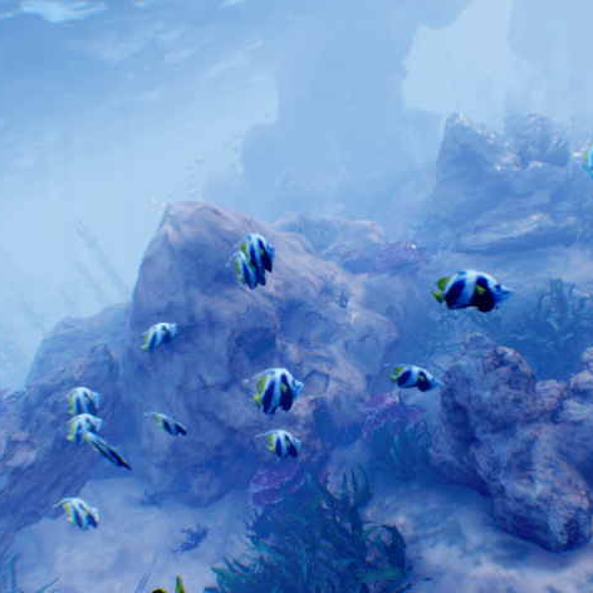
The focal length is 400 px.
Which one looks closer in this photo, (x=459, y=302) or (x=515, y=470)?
(x=459, y=302)

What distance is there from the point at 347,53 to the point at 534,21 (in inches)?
555

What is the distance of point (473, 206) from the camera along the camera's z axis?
45.5ft

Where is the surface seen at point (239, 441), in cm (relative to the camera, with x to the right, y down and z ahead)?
(-118, 309, 833)

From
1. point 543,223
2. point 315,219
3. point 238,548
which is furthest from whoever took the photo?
point 315,219

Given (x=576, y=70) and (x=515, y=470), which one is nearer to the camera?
(x=515, y=470)

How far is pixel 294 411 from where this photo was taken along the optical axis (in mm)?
8020

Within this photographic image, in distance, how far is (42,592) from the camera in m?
6.98

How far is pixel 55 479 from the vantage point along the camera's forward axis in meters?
7.70

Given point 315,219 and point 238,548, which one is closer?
point 238,548

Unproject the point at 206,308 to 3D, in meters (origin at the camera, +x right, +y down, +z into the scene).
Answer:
(-1.80, 0.29, 8.37)

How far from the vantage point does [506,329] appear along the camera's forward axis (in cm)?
869

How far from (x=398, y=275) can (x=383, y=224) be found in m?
12.3

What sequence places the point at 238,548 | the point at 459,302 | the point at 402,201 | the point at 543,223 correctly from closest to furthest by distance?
the point at 459,302 < the point at 238,548 < the point at 543,223 < the point at 402,201

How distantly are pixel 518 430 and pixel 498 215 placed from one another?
356 inches

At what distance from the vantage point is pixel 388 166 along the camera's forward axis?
28.3m

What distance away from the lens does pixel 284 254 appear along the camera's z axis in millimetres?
11765

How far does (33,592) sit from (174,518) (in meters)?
2.62

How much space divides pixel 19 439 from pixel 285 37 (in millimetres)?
29511

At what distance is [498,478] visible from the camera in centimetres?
519

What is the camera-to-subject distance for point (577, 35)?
27.4 metres

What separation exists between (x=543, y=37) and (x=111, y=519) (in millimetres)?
38130

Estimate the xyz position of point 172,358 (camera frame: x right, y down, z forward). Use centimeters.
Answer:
(-251, 132, 838)
